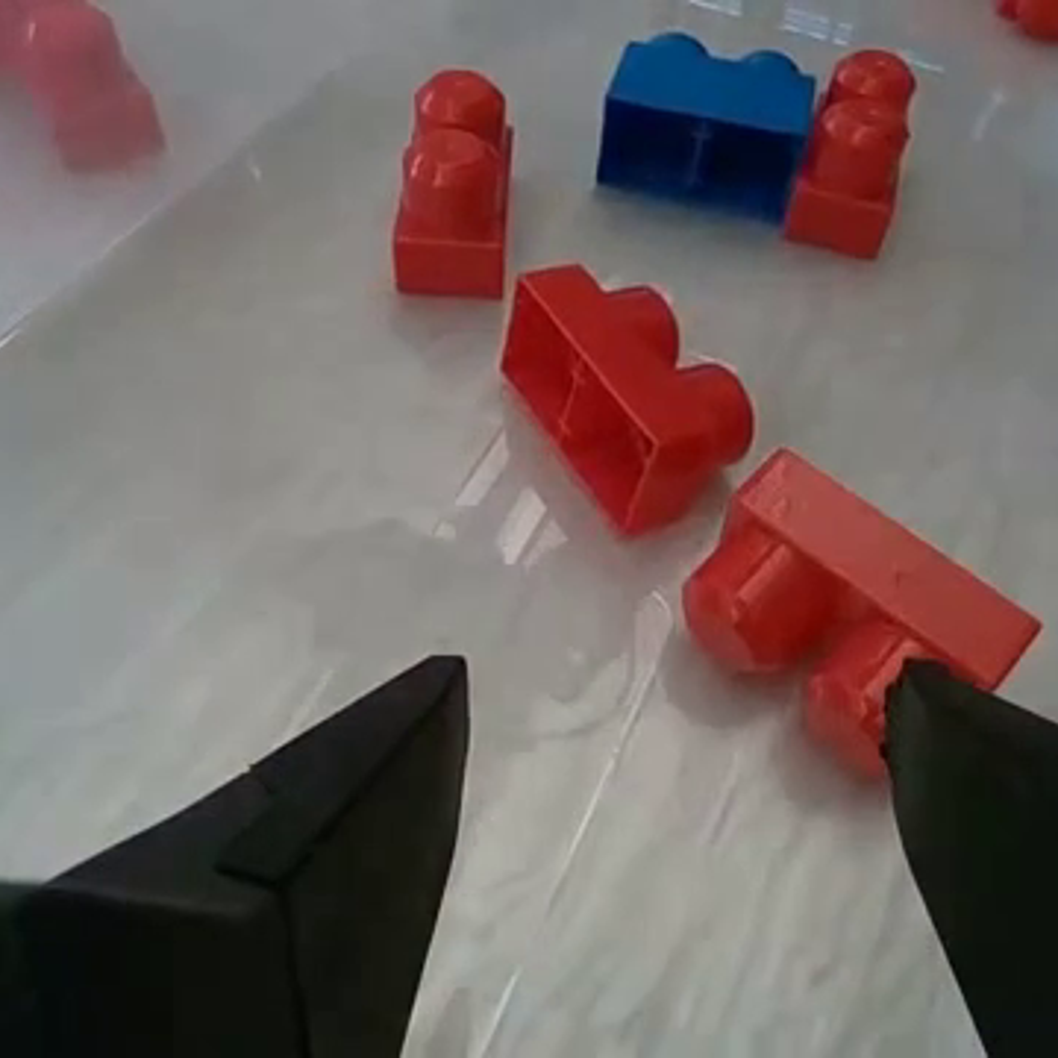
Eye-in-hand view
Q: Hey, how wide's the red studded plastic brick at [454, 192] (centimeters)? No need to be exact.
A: 3cm
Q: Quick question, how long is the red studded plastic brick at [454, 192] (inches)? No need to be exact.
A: 3in
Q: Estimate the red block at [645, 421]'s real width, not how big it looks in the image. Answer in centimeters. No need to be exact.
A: 4cm
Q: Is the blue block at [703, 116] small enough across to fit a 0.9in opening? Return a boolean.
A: False
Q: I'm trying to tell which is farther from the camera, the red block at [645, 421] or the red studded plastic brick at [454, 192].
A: The red studded plastic brick
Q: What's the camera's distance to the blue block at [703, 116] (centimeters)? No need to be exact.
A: 28cm
